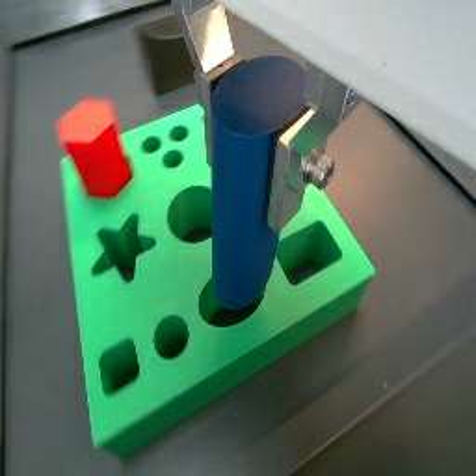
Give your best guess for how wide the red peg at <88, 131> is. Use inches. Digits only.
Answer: 1.6
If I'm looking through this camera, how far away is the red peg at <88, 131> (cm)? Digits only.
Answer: 25.0
